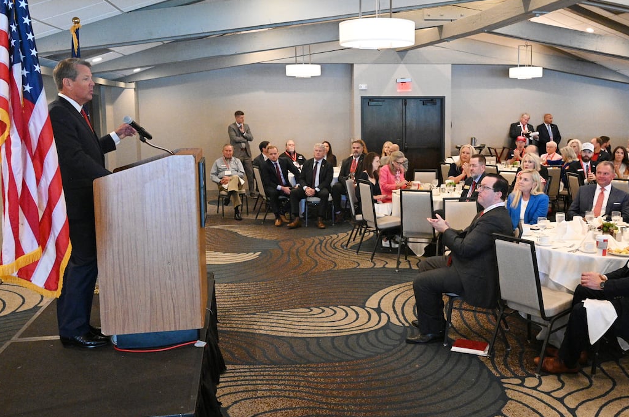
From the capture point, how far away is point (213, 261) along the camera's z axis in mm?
7743

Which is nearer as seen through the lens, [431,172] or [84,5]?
[84,5]

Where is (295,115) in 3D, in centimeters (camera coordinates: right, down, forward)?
(-46, -230, 1475)

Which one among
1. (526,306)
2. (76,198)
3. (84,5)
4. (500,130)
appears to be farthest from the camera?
(500,130)

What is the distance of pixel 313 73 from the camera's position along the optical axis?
12543 mm

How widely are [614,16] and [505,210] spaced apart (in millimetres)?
8621

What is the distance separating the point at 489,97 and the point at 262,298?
1104cm

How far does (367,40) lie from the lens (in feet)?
20.6

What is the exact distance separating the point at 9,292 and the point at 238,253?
2.69 m

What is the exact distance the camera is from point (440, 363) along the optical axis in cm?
448

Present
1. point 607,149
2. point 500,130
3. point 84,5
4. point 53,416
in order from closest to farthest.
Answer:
1. point 53,416
2. point 84,5
3. point 607,149
4. point 500,130

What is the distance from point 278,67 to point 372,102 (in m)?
2.46

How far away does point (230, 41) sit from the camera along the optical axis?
1090cm

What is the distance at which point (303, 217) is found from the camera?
1068cm

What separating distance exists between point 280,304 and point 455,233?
2.05 meters

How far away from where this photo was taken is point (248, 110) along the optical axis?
48.2ft

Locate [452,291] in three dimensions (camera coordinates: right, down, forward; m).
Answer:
(1.08, 0.65, 4.65)

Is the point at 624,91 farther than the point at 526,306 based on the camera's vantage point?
Yes

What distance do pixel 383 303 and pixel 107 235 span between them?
333cm

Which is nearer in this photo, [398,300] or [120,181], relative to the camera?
[120,181]

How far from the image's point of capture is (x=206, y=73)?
1460cm

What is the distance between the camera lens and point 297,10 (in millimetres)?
7828

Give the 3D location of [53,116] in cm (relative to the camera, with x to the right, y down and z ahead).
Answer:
(-137, -49, 326)
